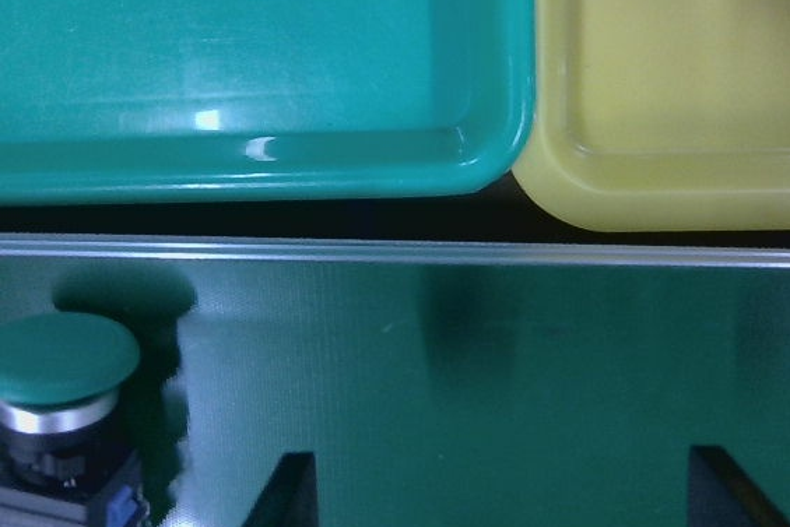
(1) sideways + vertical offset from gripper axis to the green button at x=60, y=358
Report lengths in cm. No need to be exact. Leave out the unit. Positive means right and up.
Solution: -12, 2
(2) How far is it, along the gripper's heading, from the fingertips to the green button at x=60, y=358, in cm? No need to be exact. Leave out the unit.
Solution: 2
